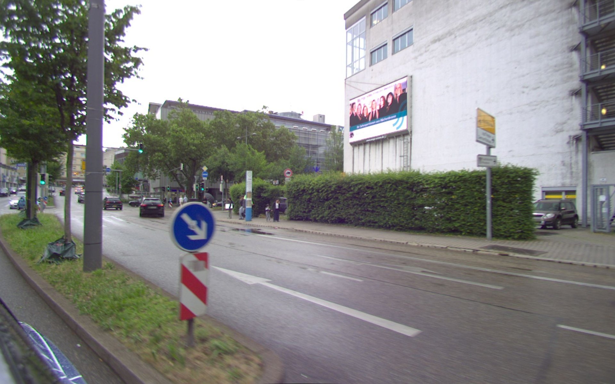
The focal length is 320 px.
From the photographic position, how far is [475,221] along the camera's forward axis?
12990 millimetres

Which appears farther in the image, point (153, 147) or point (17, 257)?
point (153, 147)

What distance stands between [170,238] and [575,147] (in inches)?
970

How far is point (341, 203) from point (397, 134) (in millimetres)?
18121

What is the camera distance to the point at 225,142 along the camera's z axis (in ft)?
193

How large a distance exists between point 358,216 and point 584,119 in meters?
15.2

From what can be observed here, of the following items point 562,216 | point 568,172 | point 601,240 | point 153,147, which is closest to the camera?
point 601,240

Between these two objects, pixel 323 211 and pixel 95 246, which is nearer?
pixel 95 246

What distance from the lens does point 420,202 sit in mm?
14593

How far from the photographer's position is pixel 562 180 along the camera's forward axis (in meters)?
21.2

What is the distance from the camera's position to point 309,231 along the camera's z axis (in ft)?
52.9

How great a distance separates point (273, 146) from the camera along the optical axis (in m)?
56.8

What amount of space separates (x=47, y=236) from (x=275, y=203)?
12.9m

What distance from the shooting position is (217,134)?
57.9 metres

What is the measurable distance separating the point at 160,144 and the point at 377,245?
47.2 metres

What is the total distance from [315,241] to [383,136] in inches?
984

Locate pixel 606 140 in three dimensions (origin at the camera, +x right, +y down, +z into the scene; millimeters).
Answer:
(19895, -3246, 20918)

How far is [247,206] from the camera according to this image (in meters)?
24.4

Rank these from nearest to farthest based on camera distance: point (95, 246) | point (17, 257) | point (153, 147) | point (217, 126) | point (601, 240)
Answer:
point (17, 257) → point (95, 246) → point (601, 240) → point (153, 147) → point (217, 126)

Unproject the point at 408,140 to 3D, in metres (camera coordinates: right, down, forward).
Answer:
(10.78, -4.98, 32.61)

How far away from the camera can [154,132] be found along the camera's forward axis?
5434 centimetres

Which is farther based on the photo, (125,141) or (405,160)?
(125,141)

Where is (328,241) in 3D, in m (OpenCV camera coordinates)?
(1.01, 1.96, 12.77)
